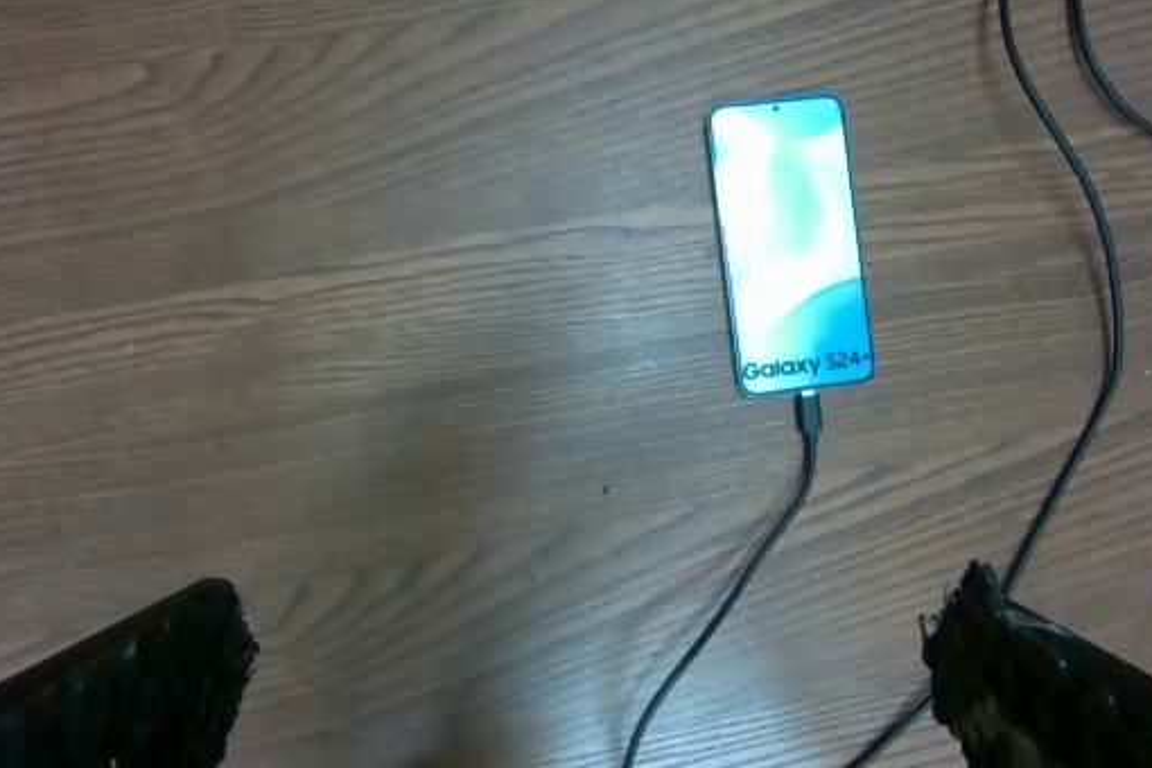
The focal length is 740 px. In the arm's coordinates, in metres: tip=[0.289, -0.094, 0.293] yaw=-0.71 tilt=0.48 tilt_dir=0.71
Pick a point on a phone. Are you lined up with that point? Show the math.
Phone: pixel (789, 242)
Where the gripper would land: (556, 435)
Offset right in the picture ≈ 0.124 m
Offset up in the picture ≈ 0.105 m
Picture right, in the arm's axes = (cos(yaw), sin(yaw)) = (cos(-0.71), sin(-0.71)) = (0.758, -0.652)
Picture up, in the arm's axes = (-sin(yaw), cos(yaw)) = (0.652, 0.758)
Move = offset right · picture right + offset up · picture up = 0.124 · (0.758, -0.652) + 0.105 · (0.652, 0.758) = (0.162, -0.001) m
Goal = tip + move = (0.289, -0.094) + (0.162, -0.001) = (0.451, -0.095) m
Distance to move = √(0.162² + (-0.001)²) = 0.162 m
Lined up (within 0.02 m)? 0.162 ≥ 0.02, so no
